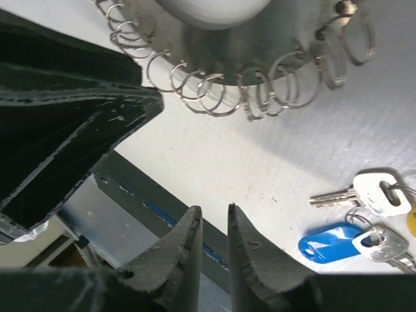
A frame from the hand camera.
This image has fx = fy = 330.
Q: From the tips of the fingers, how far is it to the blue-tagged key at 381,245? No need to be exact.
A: About 9 cm from the blue-tagged key at 381,245.
